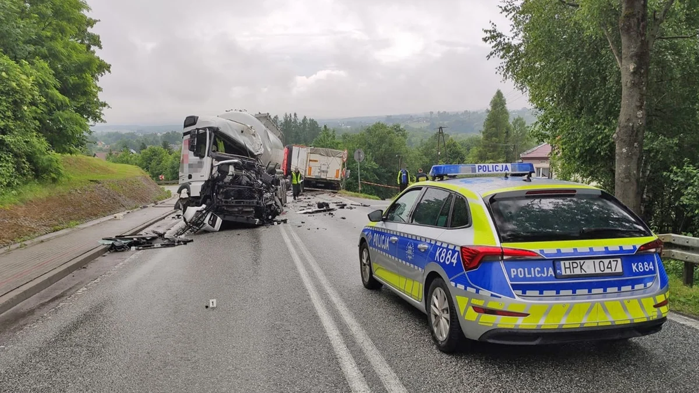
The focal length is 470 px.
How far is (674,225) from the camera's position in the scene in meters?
12.2

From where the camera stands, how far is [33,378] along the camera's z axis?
154 inches

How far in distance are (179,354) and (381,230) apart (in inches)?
106

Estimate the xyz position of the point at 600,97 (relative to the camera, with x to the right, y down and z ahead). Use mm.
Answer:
(6109, -2407, 11375)

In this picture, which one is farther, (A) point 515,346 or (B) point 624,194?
(B) point 624,194

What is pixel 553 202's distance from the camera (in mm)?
4016

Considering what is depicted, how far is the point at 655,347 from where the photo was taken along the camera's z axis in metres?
4.10

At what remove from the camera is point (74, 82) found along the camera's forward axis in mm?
18031

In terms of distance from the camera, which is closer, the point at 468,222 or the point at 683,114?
the point at 468,222

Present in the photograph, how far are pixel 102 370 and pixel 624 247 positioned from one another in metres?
4.41

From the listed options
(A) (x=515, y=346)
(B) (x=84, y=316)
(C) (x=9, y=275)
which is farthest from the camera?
(C) (x=9, y=275)

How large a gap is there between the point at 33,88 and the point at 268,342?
13.3 meters

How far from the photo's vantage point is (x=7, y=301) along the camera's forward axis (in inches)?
241

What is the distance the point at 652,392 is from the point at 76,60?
2035 cm

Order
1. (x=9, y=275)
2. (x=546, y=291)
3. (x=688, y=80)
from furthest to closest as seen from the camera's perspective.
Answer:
(x=688, y=80) > (x=9, y=275) > (x=546, y=291)

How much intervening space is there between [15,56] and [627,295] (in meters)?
17.6

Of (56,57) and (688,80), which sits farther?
(56,57)

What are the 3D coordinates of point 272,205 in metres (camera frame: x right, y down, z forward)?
(-2.59, 0.31, 15.69)

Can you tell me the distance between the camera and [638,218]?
158 inches

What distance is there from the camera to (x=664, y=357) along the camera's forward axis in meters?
3.87

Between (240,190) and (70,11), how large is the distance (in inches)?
455

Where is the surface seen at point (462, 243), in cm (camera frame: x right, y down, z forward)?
(93, 39, 386)

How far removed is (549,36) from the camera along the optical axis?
11.8 meters
